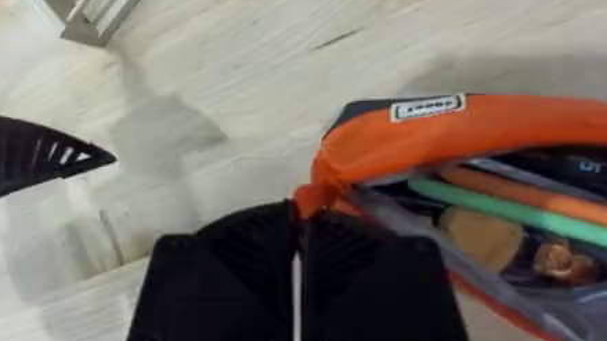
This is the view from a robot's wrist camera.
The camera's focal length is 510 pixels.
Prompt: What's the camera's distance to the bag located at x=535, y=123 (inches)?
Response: Roughly 9.1 inches.

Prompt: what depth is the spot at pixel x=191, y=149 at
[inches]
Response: Roughly 14.2 inches.

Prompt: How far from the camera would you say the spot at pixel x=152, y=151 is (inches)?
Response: Roughly 14.5 inches.

